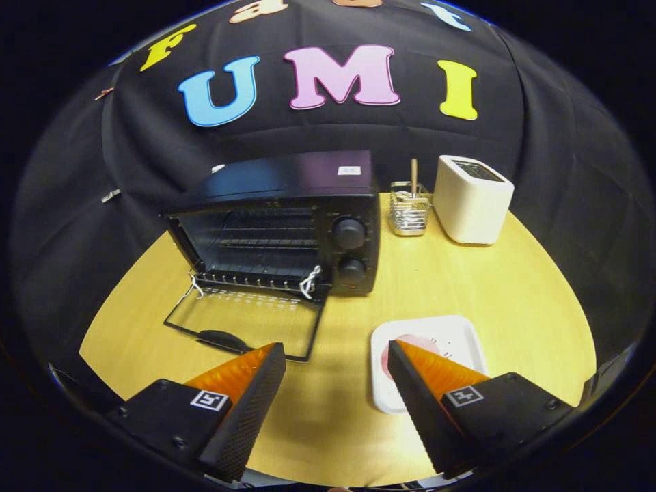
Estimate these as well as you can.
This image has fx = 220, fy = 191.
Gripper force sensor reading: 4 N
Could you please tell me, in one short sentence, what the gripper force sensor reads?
The gripper force sensor reads 4 N.
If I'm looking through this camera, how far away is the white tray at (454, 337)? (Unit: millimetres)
254 mm
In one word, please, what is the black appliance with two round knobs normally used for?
Cooking
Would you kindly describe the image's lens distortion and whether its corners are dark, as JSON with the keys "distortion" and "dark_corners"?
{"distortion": "fisheye", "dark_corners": true}
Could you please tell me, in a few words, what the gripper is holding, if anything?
Nothing, it appears empty
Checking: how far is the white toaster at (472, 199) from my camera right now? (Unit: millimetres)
354 mm
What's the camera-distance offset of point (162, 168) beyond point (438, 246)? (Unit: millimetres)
249 mm
